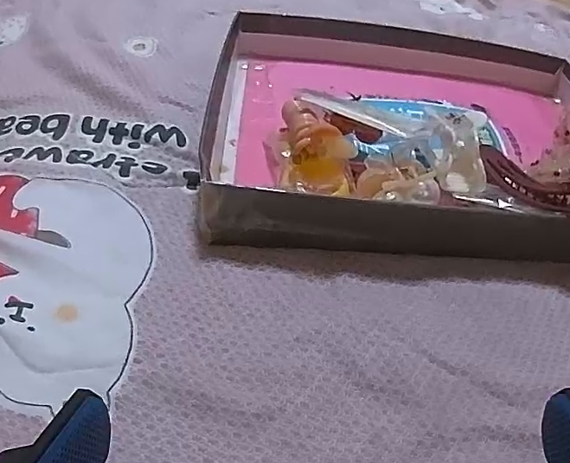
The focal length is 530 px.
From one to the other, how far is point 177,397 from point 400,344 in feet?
0.324

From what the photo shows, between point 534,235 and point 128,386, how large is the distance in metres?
0.218

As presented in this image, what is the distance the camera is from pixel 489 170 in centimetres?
31.2

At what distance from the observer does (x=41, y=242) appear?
251mm

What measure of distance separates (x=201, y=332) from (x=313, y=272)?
2.60 inches

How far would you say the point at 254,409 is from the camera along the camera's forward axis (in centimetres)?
19.8

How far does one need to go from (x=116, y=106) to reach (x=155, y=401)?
222mm

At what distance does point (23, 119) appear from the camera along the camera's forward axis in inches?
12.89

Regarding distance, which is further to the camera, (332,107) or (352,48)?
(352,48)

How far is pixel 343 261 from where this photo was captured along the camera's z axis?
0.268 metres

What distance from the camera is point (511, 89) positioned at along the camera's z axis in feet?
1.447

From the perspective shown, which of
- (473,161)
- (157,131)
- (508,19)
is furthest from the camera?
(508,19)

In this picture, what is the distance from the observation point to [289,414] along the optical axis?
19.8 cm

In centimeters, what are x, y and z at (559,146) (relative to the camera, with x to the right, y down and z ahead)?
(18.8, -6.0, 33.1)

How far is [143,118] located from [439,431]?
260mm

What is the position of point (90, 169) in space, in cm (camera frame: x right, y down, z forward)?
(-11.5, -3.7, 30.0)

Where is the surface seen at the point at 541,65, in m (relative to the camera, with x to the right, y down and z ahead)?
(0.232, -0.155, 0.431)

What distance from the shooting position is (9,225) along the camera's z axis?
25.7cm

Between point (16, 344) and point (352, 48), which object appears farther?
point (352, 48)

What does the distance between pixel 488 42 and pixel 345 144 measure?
0.230 meters

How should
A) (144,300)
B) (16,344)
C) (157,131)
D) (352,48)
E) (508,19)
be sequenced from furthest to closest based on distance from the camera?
(508,19)
(352,48)
(157,131)
(144,300)
(16,344)

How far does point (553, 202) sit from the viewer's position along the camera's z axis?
29.6 cm

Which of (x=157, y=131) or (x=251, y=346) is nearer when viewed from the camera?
(x=251, y=346)
